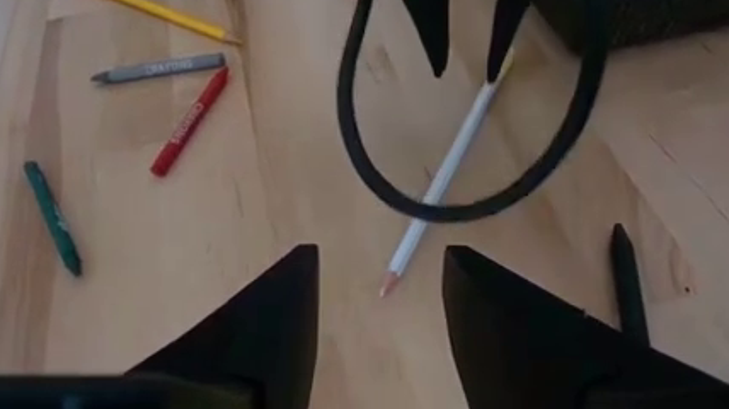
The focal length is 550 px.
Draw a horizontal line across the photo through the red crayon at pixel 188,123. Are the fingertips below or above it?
below
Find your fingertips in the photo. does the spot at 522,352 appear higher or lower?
lower
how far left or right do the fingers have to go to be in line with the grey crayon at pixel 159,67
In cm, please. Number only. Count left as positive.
13.0
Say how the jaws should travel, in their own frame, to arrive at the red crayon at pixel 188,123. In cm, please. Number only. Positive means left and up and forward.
10.1, -2.4, 22.0
